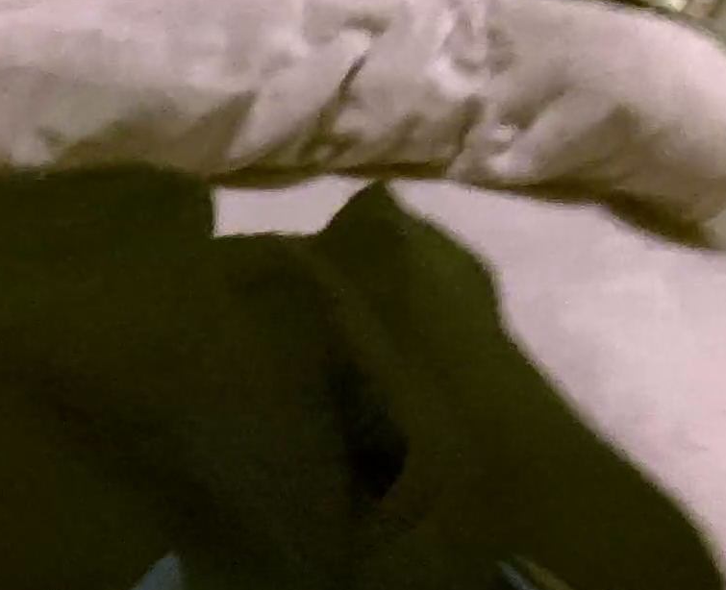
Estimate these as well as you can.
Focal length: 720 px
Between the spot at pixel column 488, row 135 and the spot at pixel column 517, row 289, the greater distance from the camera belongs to the spot at pixel column 488, row 135.
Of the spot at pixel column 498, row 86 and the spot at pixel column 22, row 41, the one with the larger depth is the spot at pixel column 498, row 86.
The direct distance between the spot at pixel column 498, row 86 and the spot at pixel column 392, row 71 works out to one hundred five millimetres.
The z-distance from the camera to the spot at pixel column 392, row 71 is five hundred thirty-nine millimetres.
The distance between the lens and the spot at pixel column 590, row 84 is five hundred sixty-seven millimetres.
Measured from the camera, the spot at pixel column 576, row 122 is five hundred seventy-five millimetres away.
